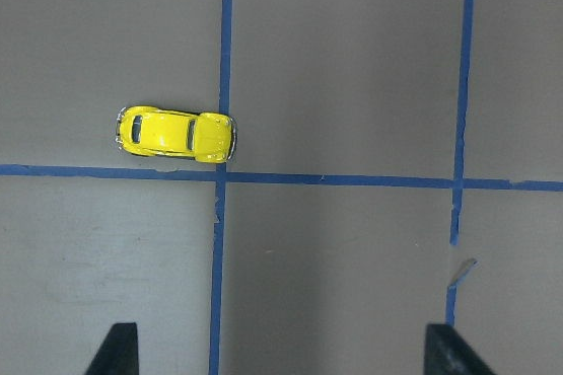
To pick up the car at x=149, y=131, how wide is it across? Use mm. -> 42
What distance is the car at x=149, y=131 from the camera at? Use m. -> 0.436
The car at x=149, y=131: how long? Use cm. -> 11.3
